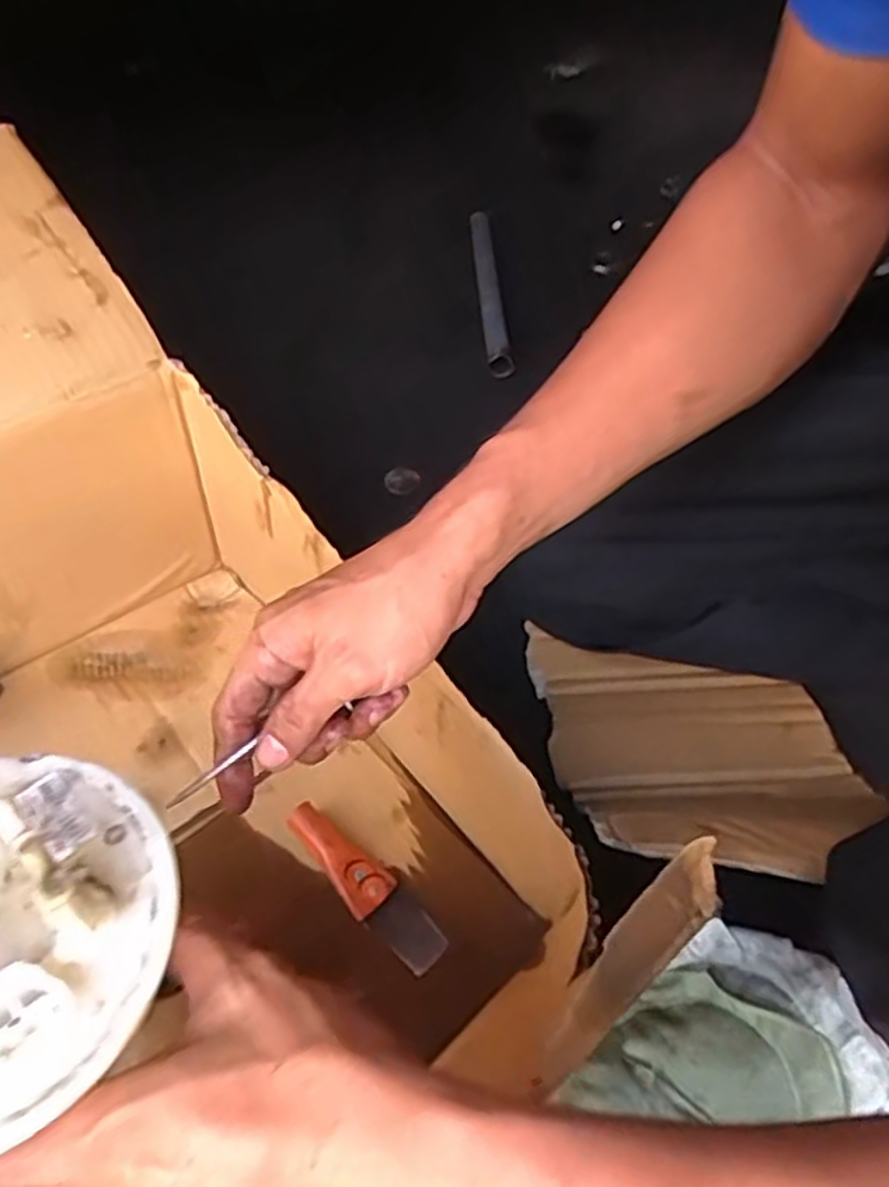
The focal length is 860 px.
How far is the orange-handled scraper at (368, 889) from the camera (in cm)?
53.4
